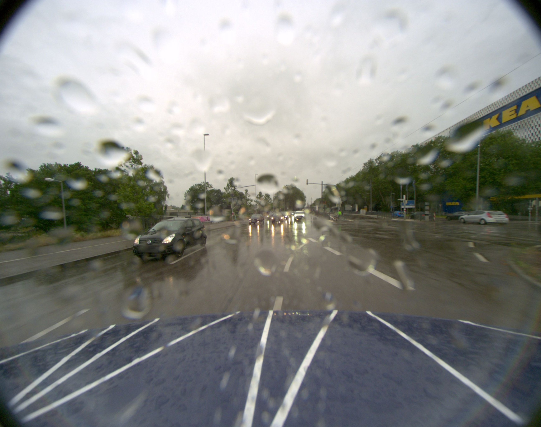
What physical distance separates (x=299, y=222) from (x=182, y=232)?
1120 inches

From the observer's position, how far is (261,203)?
209 feet

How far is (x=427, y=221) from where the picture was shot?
2328 centimetres

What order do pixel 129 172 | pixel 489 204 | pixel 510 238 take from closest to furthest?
pixel 510 238
pixel 129 172
pixel 489 204

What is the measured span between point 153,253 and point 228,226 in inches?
628

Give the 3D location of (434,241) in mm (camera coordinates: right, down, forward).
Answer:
(8100, 1309, 9422)

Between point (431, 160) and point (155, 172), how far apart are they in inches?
2911

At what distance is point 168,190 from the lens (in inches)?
2067

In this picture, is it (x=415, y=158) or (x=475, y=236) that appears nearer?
(x=475, y=236)

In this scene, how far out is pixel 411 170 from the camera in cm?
5232

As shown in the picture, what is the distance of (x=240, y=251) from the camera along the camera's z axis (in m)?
8.43

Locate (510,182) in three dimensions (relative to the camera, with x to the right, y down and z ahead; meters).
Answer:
(40.72, -5.73, 32.41)

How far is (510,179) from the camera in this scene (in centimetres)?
3305

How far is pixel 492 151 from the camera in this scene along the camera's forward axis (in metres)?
35.6

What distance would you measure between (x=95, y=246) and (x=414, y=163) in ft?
220

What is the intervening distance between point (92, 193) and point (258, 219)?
107 ft

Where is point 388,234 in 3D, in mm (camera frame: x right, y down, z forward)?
(7753, 1238, 12634)

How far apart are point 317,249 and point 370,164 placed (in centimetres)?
6769

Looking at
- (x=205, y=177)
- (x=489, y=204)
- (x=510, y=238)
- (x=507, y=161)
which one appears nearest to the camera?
(x=510, y=238)

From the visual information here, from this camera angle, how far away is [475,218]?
66.8 feet

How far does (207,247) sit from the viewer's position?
953 centimetres

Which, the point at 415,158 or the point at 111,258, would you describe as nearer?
the point at 111,258

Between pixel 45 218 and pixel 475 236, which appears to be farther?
pixel 45 218
